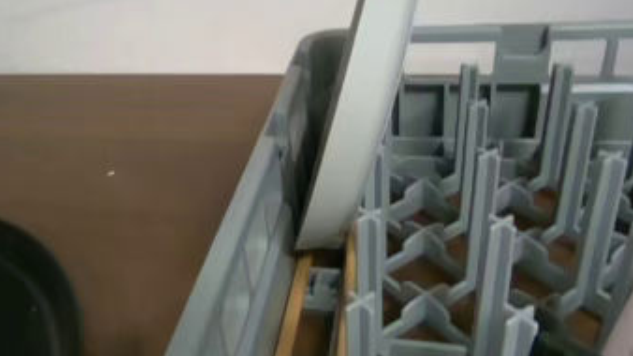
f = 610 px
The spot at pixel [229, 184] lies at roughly 18 inches from the camera.
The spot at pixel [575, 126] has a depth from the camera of 14 inches.
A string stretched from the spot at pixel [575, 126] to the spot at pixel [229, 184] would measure 9 inches.
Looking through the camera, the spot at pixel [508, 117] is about 18 inches away.
